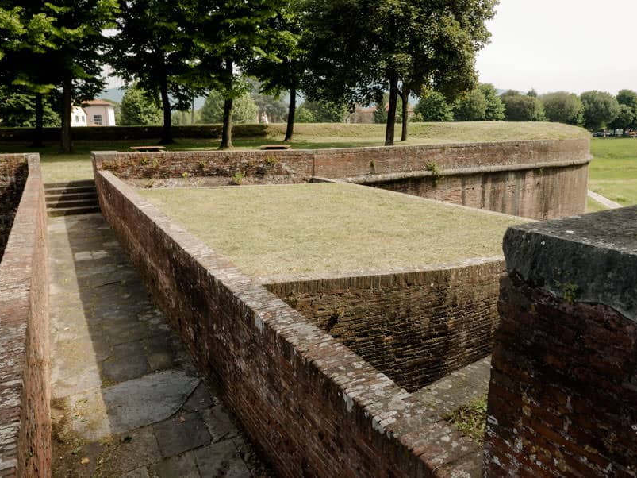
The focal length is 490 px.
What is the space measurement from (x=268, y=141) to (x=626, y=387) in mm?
33523

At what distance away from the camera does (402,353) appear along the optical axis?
20.9ft

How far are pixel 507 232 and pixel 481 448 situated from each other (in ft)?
3.89

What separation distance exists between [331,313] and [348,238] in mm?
2556

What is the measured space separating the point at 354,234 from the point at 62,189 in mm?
10512

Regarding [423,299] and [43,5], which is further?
[43,5]

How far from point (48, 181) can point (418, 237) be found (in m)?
12.7

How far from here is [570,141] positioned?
2358cm

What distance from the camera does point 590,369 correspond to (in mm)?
1691

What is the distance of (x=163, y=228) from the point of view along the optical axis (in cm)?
673

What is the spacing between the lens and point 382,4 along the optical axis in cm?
2489

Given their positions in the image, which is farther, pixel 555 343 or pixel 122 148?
pixel 122 148

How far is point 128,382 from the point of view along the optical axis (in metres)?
5.52

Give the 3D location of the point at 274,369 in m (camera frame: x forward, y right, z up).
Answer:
(3.78, -0.34, -1.01)

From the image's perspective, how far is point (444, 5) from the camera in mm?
26191

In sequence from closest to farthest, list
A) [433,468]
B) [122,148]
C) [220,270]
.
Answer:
[433,468] → [220,270] → [122,148]

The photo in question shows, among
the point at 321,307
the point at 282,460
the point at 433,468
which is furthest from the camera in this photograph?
the point at 321,307

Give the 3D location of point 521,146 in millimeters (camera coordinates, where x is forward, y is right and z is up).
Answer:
(20495, 8627, 3923)

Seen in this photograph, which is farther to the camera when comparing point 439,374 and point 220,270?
point 439,374

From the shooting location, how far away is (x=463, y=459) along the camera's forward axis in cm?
230

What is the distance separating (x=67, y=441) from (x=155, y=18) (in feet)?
79.5

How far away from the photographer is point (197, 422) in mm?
4793

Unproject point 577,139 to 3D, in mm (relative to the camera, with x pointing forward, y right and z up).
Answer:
(24429, 13177, 5055)
